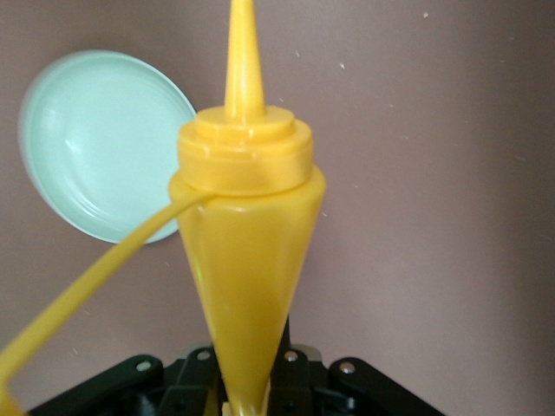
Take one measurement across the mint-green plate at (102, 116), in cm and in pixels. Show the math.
Real size ≈ 19.5 cm
Edges: (75, 226), (124, 54)
Size in the image = √((124 - 75)² + (226 - 54)²) = 179 px
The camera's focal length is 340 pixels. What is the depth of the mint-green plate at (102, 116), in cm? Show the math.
Depth = focal length × real size / size in the image = 340 × 19.5 / 179 = 37.0 cm
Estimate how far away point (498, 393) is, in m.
0.428
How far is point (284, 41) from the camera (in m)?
0.331
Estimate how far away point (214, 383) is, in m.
0.104
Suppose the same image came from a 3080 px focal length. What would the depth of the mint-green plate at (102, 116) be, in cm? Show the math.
Depth = focal length × real size / size in the image = 3080 × 19.5 / 179 = 335.5 cm
